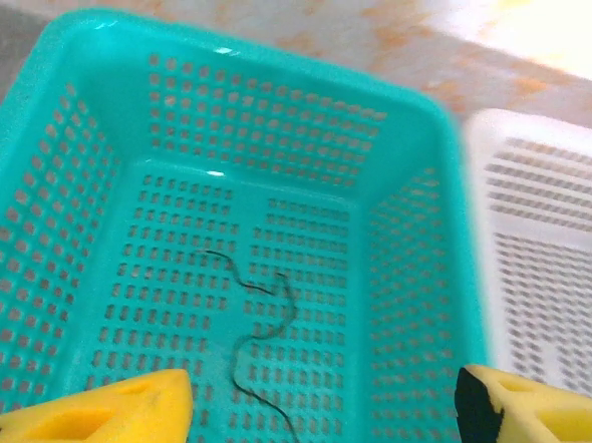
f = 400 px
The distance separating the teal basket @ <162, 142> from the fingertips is 26.6 cm.
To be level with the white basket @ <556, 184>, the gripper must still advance 27.1 cm.
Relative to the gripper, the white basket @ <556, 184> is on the right.
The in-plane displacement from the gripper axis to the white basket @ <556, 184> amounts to 20.9 cm right and 3.5 cm down.
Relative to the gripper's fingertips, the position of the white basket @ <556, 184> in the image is higher.
